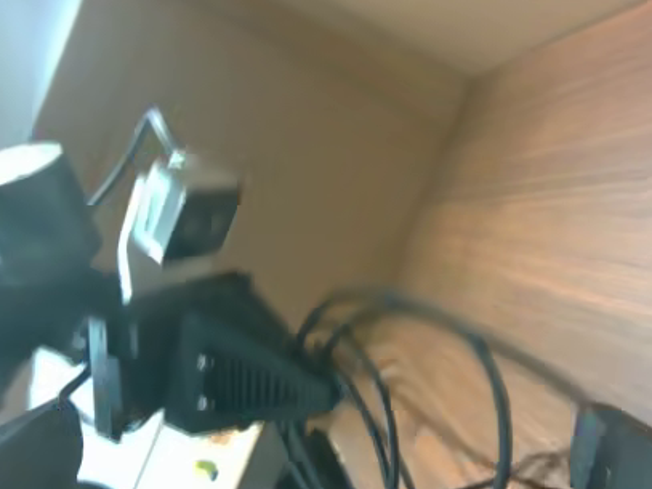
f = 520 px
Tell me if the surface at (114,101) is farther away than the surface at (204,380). Yes.
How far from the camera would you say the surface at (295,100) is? About 1.014 meters.
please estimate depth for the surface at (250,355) About 0.228 meters.
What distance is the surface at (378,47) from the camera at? About 1.028 meters.
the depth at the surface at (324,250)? About 1.056 meters.
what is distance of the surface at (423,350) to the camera About 0.827 meters.
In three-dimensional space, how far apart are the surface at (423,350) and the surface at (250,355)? About 0.639 meters.
